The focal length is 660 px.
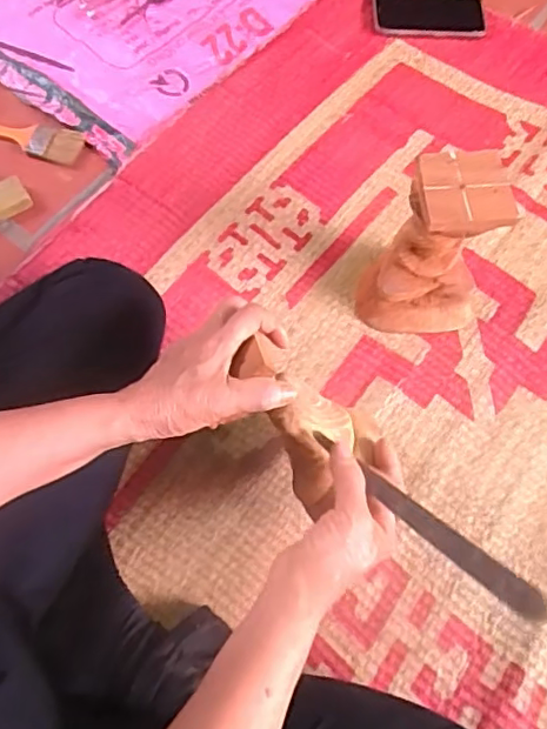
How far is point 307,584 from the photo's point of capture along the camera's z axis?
0.463 m

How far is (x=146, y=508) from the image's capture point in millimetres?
636

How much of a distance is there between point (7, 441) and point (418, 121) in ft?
2.043

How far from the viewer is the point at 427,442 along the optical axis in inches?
26.65

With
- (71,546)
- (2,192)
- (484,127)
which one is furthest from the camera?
(484,127)

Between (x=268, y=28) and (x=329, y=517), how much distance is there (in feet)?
2.147

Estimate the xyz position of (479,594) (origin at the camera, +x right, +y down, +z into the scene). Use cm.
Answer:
(18.1, 20.2, 63.0)

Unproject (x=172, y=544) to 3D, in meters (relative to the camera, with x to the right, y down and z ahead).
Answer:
(-0.096, 0.164, 0.625)

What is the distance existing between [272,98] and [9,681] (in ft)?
2.194

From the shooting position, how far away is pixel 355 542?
0.482 meters

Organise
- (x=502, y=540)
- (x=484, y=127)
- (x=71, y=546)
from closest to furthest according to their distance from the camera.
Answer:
1. (x=71, y=546)
2. (x=502, y=540)
3. (x=484, y=127)

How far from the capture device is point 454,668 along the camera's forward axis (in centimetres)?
60.7

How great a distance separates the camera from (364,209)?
761 millimetres

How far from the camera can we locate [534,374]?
2.317 ft

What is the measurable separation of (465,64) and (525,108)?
0.102 m

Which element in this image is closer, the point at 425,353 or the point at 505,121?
the point at 425,353

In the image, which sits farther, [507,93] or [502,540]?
[507,93]

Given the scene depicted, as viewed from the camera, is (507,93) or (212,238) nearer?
(212,238)

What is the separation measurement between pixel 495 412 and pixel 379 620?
0.233 metres

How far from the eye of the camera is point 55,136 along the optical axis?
748mm

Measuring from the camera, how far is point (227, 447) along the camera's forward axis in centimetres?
66.2

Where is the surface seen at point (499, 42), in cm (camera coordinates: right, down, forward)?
(29.7, -42.8, 86.0)

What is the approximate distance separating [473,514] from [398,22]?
2.049 feet
